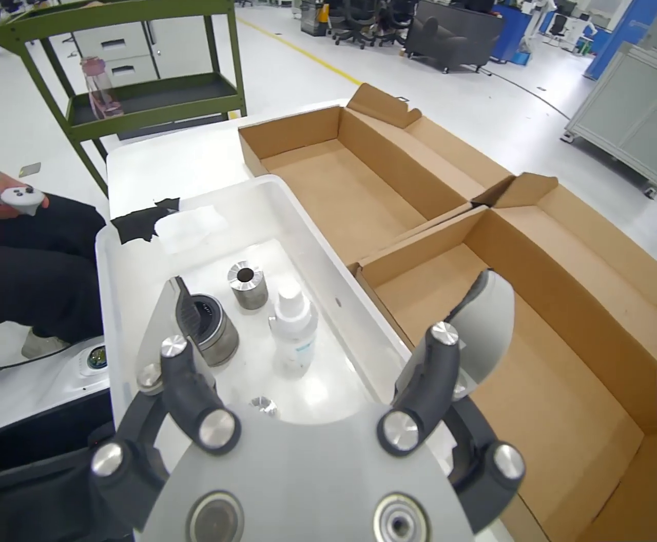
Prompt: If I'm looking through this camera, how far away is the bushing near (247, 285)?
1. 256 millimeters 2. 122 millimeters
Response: 1

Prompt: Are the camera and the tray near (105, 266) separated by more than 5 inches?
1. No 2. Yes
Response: 2

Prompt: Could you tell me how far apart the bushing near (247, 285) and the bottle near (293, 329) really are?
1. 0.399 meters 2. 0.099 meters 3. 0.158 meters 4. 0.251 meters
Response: 2

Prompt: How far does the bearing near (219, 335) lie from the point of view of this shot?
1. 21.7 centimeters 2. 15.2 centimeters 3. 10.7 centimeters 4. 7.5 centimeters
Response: 1

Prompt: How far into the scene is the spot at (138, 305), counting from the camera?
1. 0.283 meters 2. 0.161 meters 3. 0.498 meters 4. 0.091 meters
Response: 1

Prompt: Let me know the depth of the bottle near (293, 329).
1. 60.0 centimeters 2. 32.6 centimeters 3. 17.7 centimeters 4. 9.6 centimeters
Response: 3

